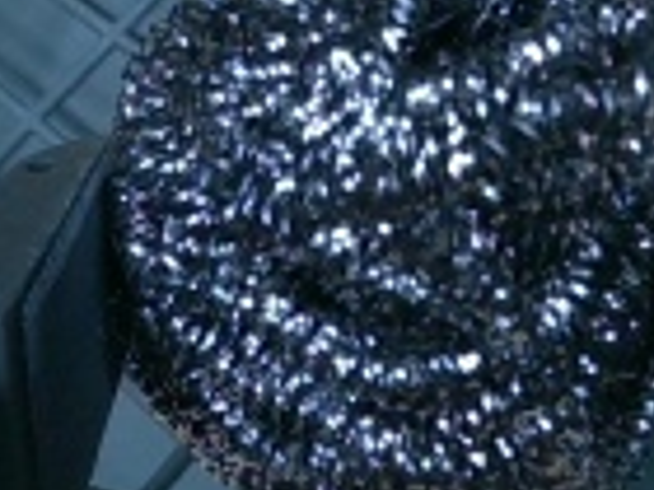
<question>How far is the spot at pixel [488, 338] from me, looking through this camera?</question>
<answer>0.078m.</answer>
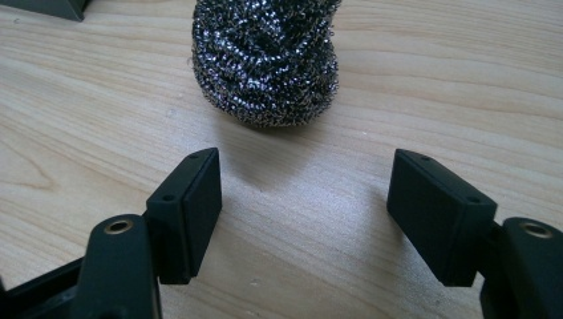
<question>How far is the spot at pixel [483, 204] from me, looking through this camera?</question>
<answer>0.063m.</answer>
